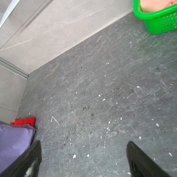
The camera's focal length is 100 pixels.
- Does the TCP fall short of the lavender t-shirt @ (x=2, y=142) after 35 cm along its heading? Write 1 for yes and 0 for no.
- 0
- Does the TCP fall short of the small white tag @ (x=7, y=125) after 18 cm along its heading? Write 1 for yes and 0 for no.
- 1
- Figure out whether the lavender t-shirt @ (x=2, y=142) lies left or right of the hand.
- Left, as far as I can tell.
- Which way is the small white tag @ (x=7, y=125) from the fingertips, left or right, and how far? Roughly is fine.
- Best guess: 30 cm left.
